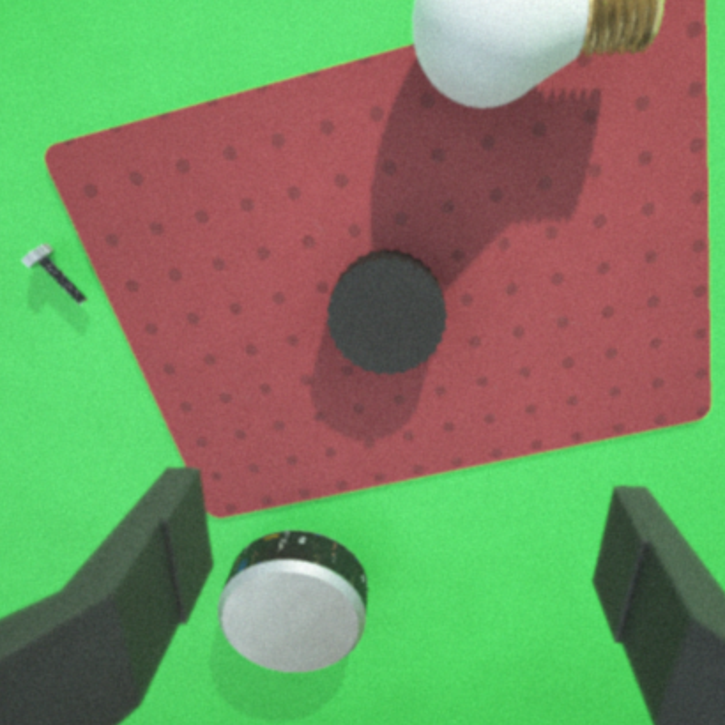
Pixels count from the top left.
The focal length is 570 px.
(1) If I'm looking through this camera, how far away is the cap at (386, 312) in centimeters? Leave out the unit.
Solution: 25.9
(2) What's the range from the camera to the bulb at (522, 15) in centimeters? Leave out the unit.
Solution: 18.9
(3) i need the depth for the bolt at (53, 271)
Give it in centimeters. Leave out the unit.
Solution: 27.9
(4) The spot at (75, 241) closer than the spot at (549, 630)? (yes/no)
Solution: Yes.
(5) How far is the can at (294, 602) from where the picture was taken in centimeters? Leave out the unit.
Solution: 31.2
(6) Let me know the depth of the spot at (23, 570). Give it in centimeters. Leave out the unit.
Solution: 35.9
